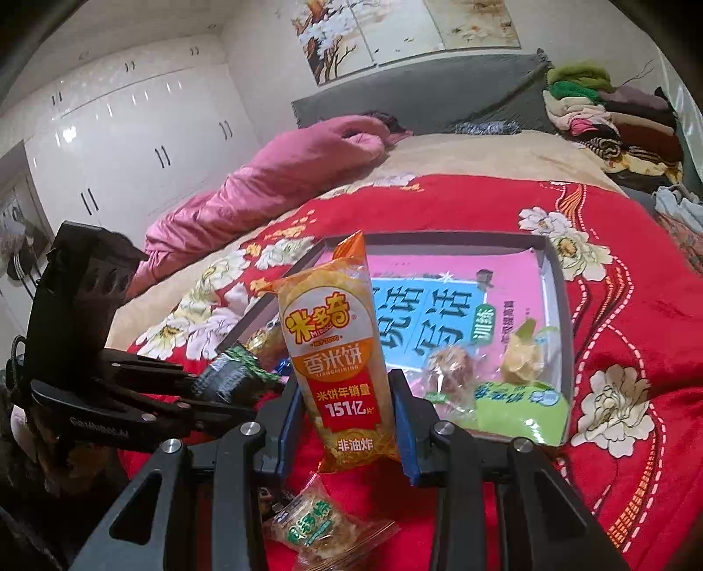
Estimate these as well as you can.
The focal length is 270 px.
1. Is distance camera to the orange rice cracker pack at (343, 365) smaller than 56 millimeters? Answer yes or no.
no
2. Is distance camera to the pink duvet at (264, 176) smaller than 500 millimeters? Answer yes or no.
no
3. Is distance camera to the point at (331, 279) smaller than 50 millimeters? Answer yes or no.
no
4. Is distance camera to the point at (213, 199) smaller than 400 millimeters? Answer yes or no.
no
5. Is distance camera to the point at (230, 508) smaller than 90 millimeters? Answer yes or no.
yes
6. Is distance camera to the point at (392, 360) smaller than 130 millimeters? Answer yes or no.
no
